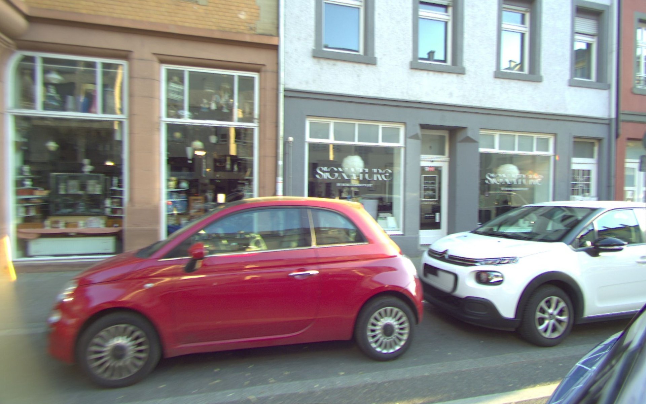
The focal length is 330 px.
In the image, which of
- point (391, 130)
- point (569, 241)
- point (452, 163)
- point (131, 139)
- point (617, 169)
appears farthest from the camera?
point (617, 169)

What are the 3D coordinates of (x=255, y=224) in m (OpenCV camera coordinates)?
(-0.57, 0.23, 3.04)

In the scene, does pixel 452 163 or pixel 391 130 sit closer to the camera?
pixel 391 130

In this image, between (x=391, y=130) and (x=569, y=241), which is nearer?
(x=569, y=241)

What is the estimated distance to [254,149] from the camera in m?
7.10

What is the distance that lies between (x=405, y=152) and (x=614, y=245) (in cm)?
468

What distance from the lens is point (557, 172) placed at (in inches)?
349

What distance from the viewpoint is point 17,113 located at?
6023mm

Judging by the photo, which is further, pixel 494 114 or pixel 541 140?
pixel 541 140

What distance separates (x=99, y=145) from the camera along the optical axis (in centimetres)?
827

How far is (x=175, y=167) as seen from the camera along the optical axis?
19.6 meters

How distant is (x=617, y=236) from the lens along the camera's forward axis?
3.51m

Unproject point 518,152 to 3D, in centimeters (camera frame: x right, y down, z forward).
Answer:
(519, -115, 866)

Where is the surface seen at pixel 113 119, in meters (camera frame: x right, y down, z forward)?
(-3.95, -1.46, 6.43)

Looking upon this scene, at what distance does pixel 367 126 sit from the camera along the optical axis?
25.6ft

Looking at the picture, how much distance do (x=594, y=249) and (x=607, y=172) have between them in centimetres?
758

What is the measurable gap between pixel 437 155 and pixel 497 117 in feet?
5.43

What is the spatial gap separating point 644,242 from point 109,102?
8.51 metres

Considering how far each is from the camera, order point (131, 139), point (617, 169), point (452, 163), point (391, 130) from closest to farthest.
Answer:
point (131, 139) → point (391, 130) → point (452, 163) → point (617, 169)

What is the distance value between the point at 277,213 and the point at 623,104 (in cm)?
1091

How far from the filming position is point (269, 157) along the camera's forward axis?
6.99 m

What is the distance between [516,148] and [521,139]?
389 mm

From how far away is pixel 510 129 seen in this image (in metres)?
8.49
